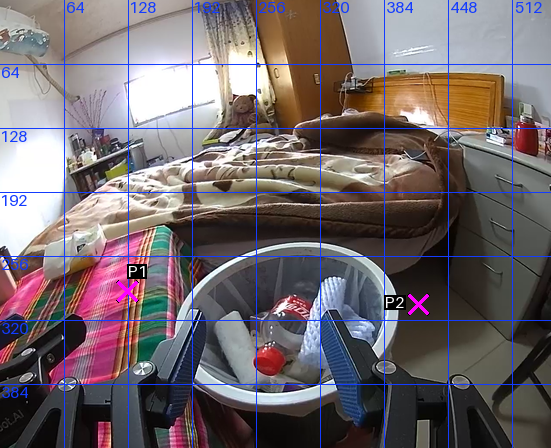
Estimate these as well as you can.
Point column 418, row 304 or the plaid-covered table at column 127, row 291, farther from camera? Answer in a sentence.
Between the plaid-covered table at column 127, row 291 and point column 418, row 304, the one that lies farther from the camera is point column 418, row 304.
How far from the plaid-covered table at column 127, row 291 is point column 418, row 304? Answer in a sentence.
Going straight from point column 418, row 304 to the plaid-covered table at column 127, row 291 covers 92.5 cm.
